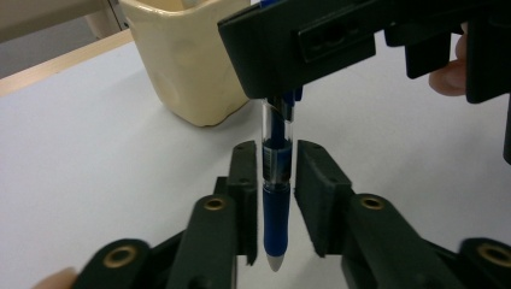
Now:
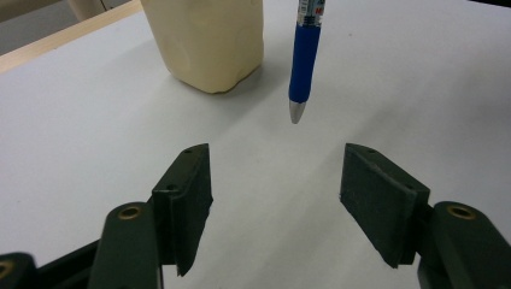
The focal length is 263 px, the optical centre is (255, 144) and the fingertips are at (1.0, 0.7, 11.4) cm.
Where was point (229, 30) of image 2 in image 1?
[215, 70]
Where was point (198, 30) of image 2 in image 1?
[184, 70]
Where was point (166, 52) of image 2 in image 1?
[158, 85]
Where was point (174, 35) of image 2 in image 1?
[163, 72]
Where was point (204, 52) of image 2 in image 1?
[191, 89]
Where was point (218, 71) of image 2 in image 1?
[206, 106]
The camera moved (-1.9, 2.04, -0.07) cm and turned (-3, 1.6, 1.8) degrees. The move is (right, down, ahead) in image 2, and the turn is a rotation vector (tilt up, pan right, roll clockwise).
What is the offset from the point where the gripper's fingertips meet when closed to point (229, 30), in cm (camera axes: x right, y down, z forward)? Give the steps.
Match in image 1: (215, 70)
Lens distortion: small
Corrected for the turn = (215, 70) rotated by (3, -1.6, -1.8) degrees = (204, 56)
Parallax in y = 56 - 30 = 26 px
Pixels from centre = 56 - 144 = -88 px
Depth = (focal length × move down - pixels from centre × move ahead) / parallax = (263 × 2.04 - (-88) × (-0.07)) / 26 = (536.52 - 6.16) / 26 = 530.36 / 26 = 20.4 cm
Right of the camera = (x - centre x) × depth / focal length = (229 - 255) × 20.4 / 263 = -2.0 cm
Down from the camera = (y - centre y) × depth / focal length = (30 - 144) × 20.4 / 263 = -8.8 cm
Offset = (right, down, depth) - fingertips = (-2.0, -8.8, 20.4) - (1.0, 0.7, 11.4) = (-3.0, -9.5, 9.0) cm
If I closed now, would that point be between the fingertips? no
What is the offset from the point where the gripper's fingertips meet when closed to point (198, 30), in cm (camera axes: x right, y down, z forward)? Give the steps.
Match in image 1: (184, 70)
Lens distortion: small
Corrected for the turn = (184, 70) rotated by (3, -1.6, -1.8) degrees = (172, 57)
Parallax in y = 57 - 30 = 27 px
Pixels from centre = 57 - 144 = -87 px
Depth = (focal length × move down - pixels from centre × move ahead) / parallax = (263 × 2.04 - (-87) × (-0.07)) / 27 = (536.52 - 6.09) / 27 = 530.43 / 27 = 19.6 cm
Right of the camera = (x - centre x) × depth / focal length = (198 - 255) × 19.6 / 263 = -4.2 cm
Down from the camera = (y - centre y) × depth / focal length = (30 - 144) × 19.6 / 263 = -8.5 cm
Offset = (right, down, depth) - fingertips = (-4.2, -8.5, 19.6) - (1.0, 0.7, 11.4) = (-5.2, -9.2, 8.2) cm
If I closed now, would that point be between the fingertips? no
